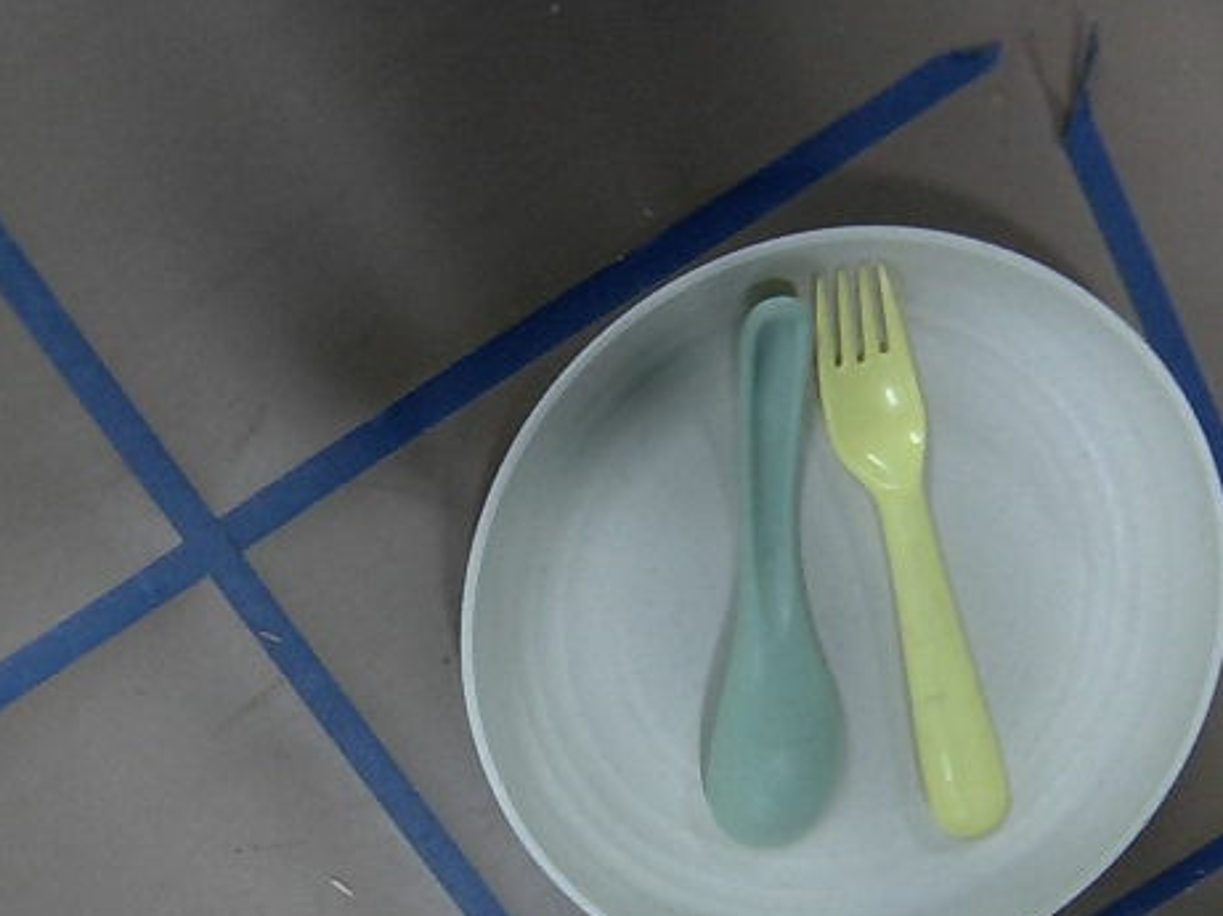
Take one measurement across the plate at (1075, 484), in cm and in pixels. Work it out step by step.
True size ≈ 20.9 cm
Opposite edges: (516, 444), (1176, 774)
Size in the image = √((1176 − 516)² + (774 − 444)²) = 738 px
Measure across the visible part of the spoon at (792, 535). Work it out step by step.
True size ≈ 15.2 cm
Opposite edges: (766, 846), (811, 317)
Size in the image = √((811 − 766)² + (846 − 317)²) = 531 px
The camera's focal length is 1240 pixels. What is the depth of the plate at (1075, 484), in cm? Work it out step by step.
Distance from the camera = focal length × true size ÷ size in the image = 1240 × 20.9 ÷ 738 = 35.1 cm
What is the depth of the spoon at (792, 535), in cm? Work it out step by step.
Distance from the camera = focal length × true size ÷ size in the image = 1240 × 15.2 ÷ 531 = 35.5 cm
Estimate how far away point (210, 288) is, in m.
0.312
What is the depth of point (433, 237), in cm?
31.5
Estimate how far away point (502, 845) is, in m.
0.366
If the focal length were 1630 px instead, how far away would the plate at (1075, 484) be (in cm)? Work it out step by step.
Distance from the camera = focal length × true size ÷ size in the image = 1630 × 20.9 ÷ 738 = 46.2 cm
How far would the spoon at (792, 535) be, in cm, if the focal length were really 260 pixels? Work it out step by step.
Distance from the camera = focal length × true size ÷ size in the image = 260 × 15.2 ÷ 531 = 7.4 cm
